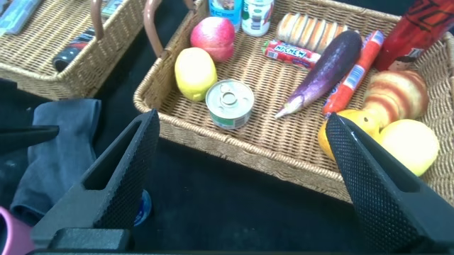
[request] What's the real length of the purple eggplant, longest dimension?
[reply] 142 millimeters
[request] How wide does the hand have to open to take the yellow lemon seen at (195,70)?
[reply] 60 millimeters
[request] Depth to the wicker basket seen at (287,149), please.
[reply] 330 millimeters
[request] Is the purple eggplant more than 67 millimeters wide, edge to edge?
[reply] No
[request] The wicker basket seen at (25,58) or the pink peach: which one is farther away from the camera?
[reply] The wicker basket
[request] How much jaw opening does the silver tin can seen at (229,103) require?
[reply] 63 millimeters
